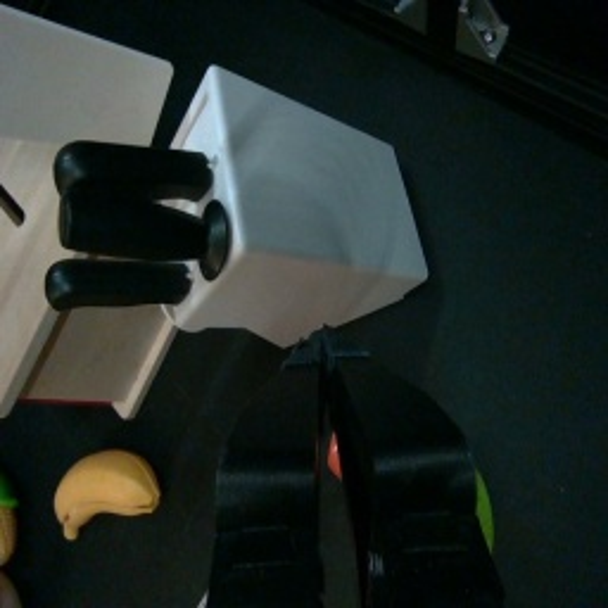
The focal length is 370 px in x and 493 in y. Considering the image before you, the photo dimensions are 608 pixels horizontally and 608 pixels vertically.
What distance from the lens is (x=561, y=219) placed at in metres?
0.224

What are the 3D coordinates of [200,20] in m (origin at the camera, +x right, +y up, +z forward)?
(-0.100, 0.207, 0.359)

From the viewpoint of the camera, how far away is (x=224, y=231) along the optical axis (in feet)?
0.432

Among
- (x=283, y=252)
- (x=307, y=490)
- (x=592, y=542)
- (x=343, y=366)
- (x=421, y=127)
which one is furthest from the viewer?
(x=421, y=127)

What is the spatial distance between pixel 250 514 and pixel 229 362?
21.6cm

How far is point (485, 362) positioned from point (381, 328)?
65 millimetres

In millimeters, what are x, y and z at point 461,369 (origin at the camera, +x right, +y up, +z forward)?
(97, -30, 227)

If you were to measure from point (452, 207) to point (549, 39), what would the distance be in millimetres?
90

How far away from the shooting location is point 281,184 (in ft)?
0.510

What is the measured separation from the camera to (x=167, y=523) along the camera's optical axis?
274 mm

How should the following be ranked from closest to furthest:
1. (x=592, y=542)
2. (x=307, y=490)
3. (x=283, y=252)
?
(x=307, y=490), (x=283, y=252), (x=592, y=542)

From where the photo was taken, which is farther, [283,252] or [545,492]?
[545,492]

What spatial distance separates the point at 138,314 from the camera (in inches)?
10.50

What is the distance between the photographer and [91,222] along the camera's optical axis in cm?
10.9

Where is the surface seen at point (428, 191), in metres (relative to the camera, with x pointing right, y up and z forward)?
(0.086, 0.058, 0.255)

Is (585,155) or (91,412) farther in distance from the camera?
(91,412)

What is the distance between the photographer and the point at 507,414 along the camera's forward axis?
8.45 inches

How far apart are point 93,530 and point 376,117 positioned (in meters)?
0.327

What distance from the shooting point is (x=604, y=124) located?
0.712ft

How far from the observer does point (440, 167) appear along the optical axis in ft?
0.837

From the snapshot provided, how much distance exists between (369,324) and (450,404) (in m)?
0.063

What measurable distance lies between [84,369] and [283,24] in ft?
0.862

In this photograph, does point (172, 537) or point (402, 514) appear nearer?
point (402, 514)
